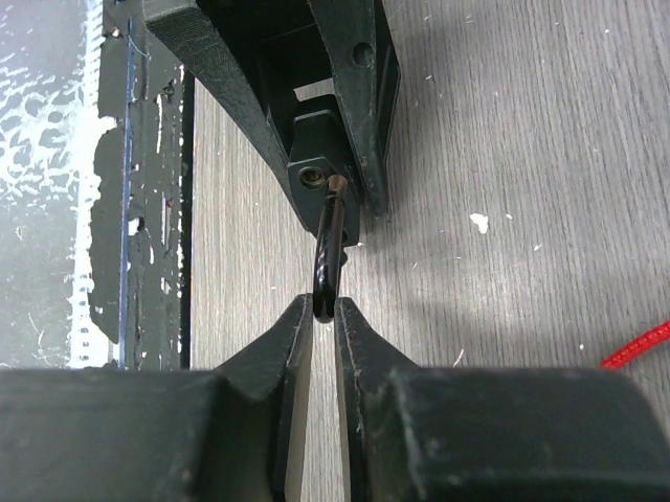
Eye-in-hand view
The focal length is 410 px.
* **depth to the point at (495,283):** 19 cm.
* **depth at the point at (332,39):** 15 cm.
* **spatial distance the point at (289,210) to the point at (258,49):** 10 cm.
